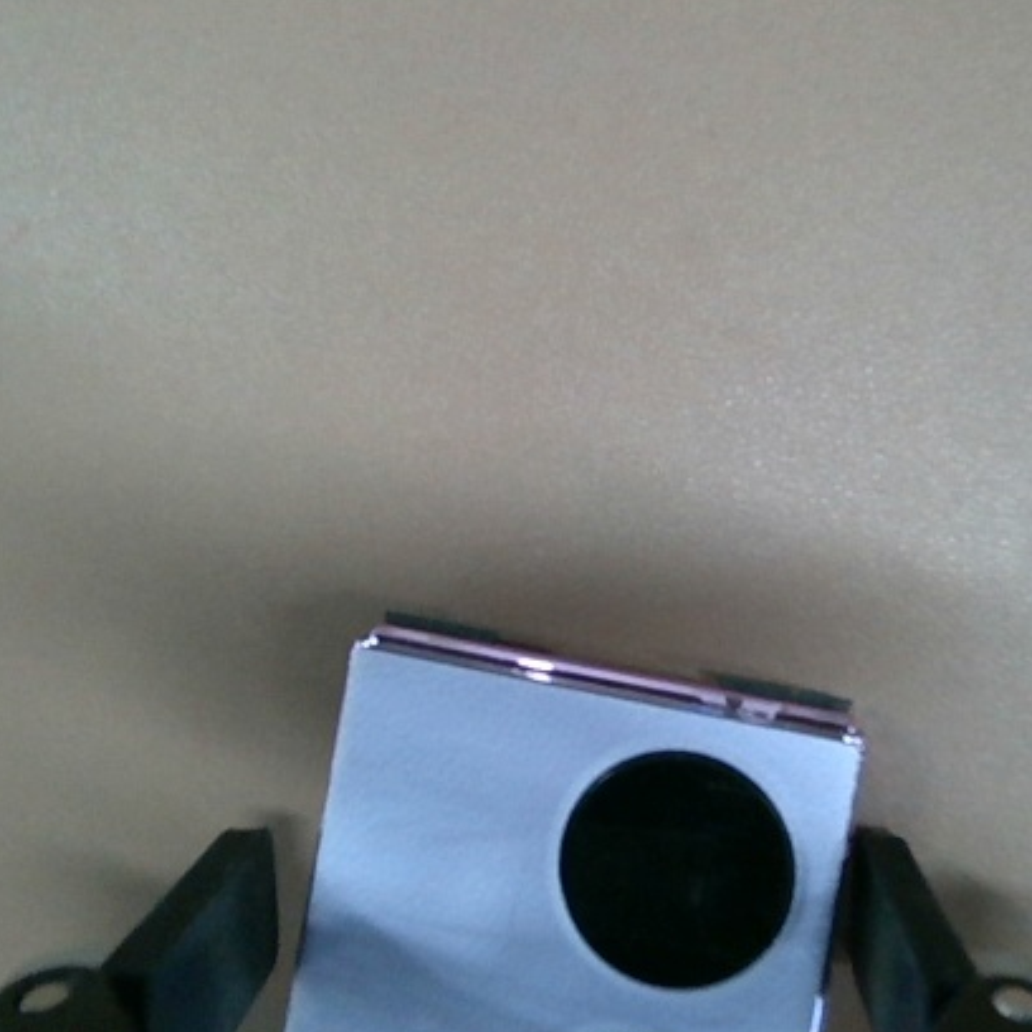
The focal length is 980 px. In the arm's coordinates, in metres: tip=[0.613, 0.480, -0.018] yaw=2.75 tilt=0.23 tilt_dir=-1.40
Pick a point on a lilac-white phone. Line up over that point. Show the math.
Lilac-white phone: pixel (593, 904)
Where the gripper would land: (571, 858)
Error right in the image ≈ 0.009 m
Error up in the image ≈ 0.003 m
Image right, in the arm's axes = (cos(yaw), sin(yaw)) = (cos(2.75), sin(2.75)) = (-0.924, 0.382)
Image up, in the arm's axes = (-sin(yaw), cos(yaw)) = (-0.382, -0.924)
Move = error right * image right + error up * image up = 0.009 * (-0.924, 0.382) + 0.003 * (-0.382, -0.924) = (-0.009, 0.001) m
Goal = tip + move = (0.613, 0.480) + (-0.009, 0.001) = (0.604, 0.481) m
Length of the move = sqrt((-0.009)^2 + 0.001^2) = 0.009 m
Lined up before moving (within 0.02 m)? 0.009 < 0.02, so yes
